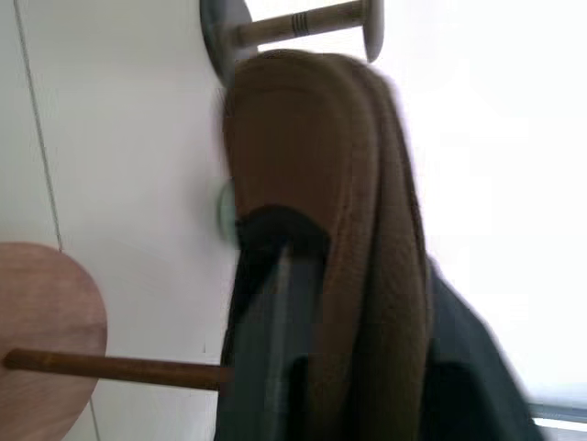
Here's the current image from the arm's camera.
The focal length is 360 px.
* **nearer the camera, point [39, 329] or point [363, 141]:** point [363, 141]
* **nearer the camera, point [330, 73] or point [15, 287]:** point [330, 73]
* **depth of point [57, 247]:** 10.2 in
* **sensor-to-point [35, 150] distance:** 9.7 in
